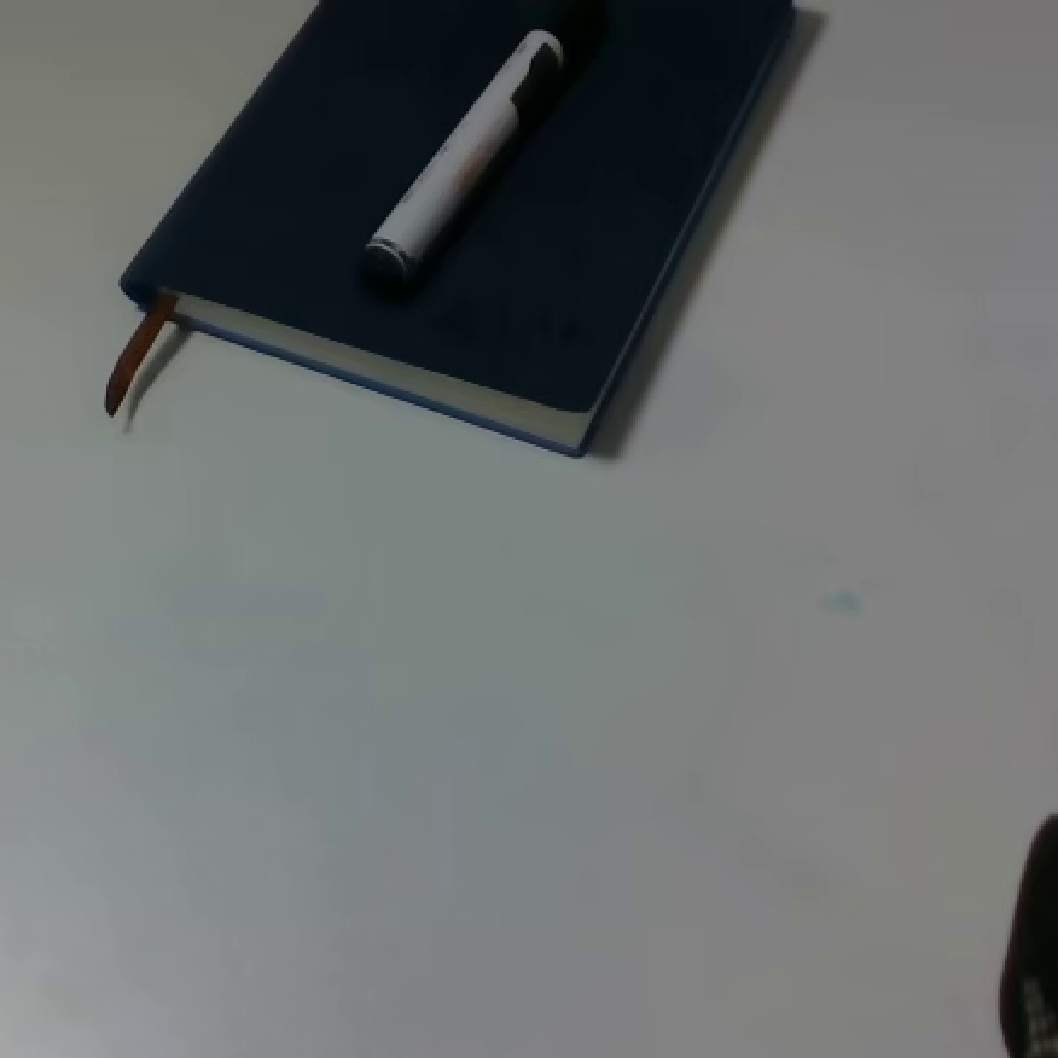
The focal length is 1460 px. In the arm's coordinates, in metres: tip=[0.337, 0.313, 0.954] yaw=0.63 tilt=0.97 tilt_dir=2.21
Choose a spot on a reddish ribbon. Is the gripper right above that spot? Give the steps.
Reddish ribbon: at (136, 358)
Spot straight below the gripper: below the picture
Gap right in the picture ~ -0.064 m
Gap up in the picture ~ 0.248 m
Picture right, in the arm's axes = (cos(yaw), sin(yaw)) = (cos(0.63), sin(0.63)) = (0.808, 0.589)
Picture up, in the arm's axes = (-sin(yaw), cos(yaw)) = (-0.589, 0.808)
Move = gap right * picture right + gap up * picture up = -0.064 * (0.808, 0.589) + 0.248 * (-0.589, 0.808) = (-0.198, 0.163) m
Target = tip + move = (0.337, 0.313) + (-0.198, 0.163) = (0.139, 0.476) m
Distance to move = sqrt((-0.198)**2 + 0.163**2) = 0.256 m
Lined up (within 0.02 m)? 0.256 >= 0.02, so no
